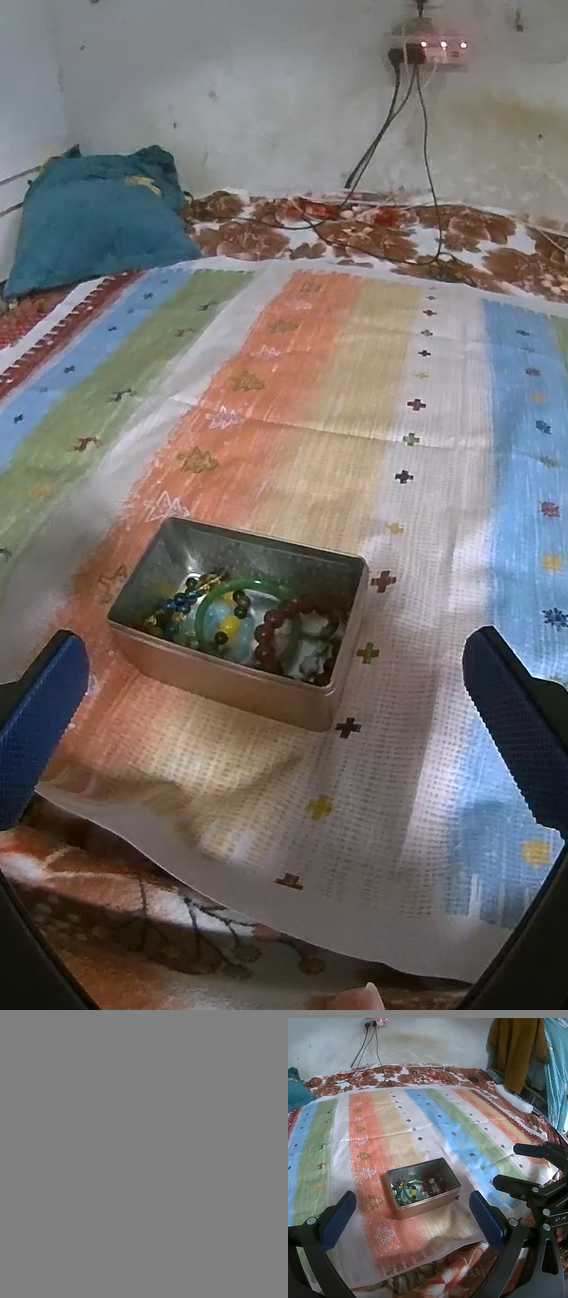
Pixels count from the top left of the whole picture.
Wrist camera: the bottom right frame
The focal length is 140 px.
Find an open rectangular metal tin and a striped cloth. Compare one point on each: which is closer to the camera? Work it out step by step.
Open rectangular metal tin: at (452, 1177), depth: about 29.9 cm
Striped cloth: at (373, 1131), depth: about 47.8 cm
Comparison: 29.9 < 47.8
Closer: open rectangular metal tin
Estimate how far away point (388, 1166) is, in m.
0.375
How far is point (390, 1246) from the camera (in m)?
0.228
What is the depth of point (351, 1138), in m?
0.437
